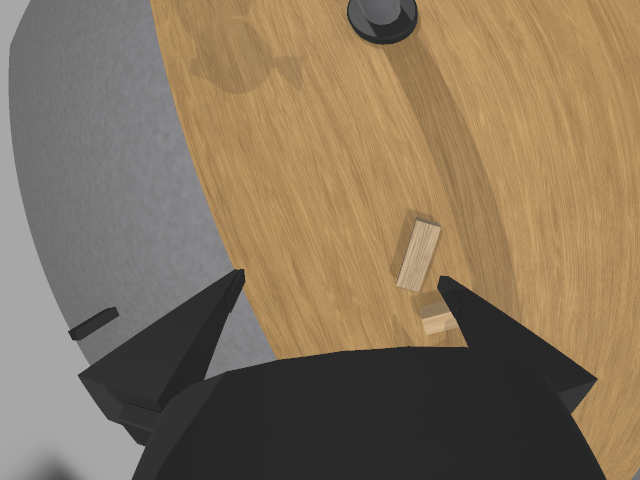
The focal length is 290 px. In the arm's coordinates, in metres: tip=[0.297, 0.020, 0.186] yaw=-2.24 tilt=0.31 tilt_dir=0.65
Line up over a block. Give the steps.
Block: at (418, 254)
Spot straight below the gripper: (392, 192)
Error right in the image ≈ 0.043 m
Error up in the image ≈ -0.072 m
Image right, in the arm's axes = (cos(yaw), sin(yaw)) = (cos(-2.24), sin(-2.24)) = (-0.620, -0.784)
Image up, in the arm's axes = (-sin(yaw), cos(yaw)) = (0.784, -0.620)
Move = error right · image right + error up · image up = 0.043 · (-0.620, -0.784) + (-0.072) · (0.784, -0.620) = (-0.083, 0.011) m
New position = tip + move = (0.297, 0.020) + (-0.083, 0.011) = (0.214, 0.031) m
Length of the move = √((-0.083)² + 0.011²) = 0.084 m
Lined up already (within 0.02 m)? 0.084 ≥ 0.02, so no
